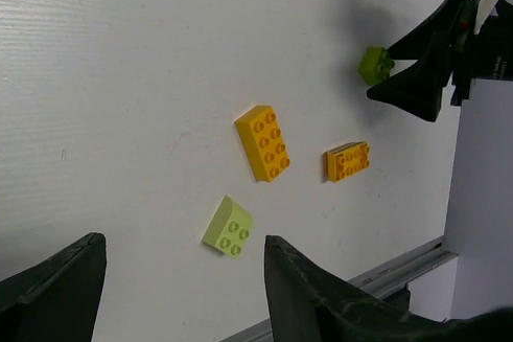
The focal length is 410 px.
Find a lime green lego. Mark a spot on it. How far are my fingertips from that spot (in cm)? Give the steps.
Where the fingertips would meet: at (183, 243), depth ≈ 14.9 cm
Lime green lego: at (228, 232), depth ≈ 36.4 cm
Forward = object depth - fingertip depth = 36.4 - 14.9 = 21.5 cm
Right of the fingertips ≈ 3.2 cm
Down from the fingertips ≈ 1.4 cm
Straight-line distance = sqrt(forward^2 + right^2 + down^2) = sqrt(21.5^2 + 3.2^2 + 1.4^2) = 21.8 cm
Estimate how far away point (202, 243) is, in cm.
37.2
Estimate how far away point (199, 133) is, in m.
0.346
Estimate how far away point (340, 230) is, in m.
0.505
